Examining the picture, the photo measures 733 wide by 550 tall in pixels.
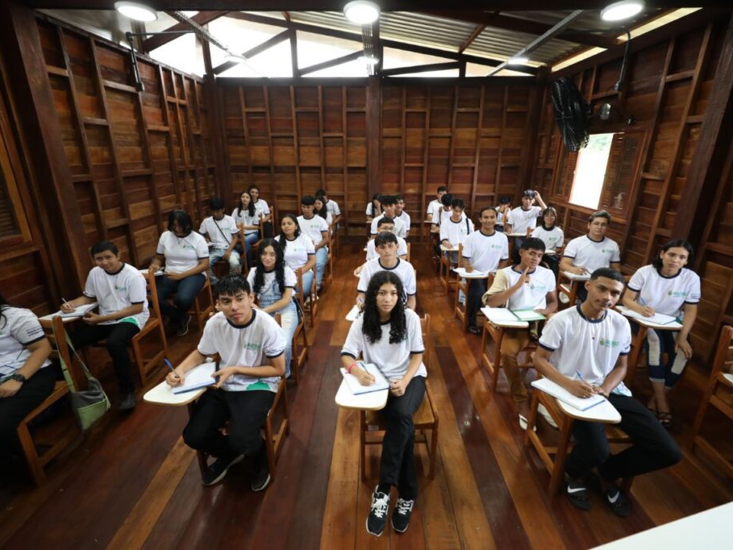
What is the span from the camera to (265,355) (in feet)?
7.60

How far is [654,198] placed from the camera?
4241 mm

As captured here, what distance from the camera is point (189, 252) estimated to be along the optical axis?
4235 millimetres

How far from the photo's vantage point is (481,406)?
2.99m

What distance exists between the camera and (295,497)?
7.28 ft

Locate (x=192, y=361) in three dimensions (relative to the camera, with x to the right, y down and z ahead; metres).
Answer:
(-1.13, 0.56, 2.28)

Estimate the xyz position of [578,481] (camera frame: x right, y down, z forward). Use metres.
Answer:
(1.35, 1.32, 2.20)

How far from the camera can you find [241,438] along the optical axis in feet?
6.86

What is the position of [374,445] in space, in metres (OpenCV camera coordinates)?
(0.06, 1.28, 2.62)

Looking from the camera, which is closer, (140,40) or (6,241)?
(6,241)

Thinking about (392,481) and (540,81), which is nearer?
(392,481)

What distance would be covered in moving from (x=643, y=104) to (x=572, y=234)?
83.2 inches

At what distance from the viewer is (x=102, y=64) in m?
4.32

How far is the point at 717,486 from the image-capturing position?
7.44 feet

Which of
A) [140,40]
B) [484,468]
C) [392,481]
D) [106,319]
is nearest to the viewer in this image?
[392,481]

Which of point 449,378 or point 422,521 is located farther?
point 449,378

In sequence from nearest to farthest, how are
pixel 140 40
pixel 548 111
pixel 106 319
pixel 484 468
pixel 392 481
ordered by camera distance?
1. pixel 392 481
2. pixel 484 468
3. pixel 106 319
4. pixel 140 40
5. pixel 548 111

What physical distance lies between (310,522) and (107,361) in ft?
9.58

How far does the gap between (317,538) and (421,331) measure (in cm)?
135

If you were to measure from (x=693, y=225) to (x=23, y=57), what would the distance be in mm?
6536

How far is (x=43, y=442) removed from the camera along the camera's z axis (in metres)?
2.59

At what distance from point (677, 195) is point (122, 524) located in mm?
5765

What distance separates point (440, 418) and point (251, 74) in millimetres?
7755
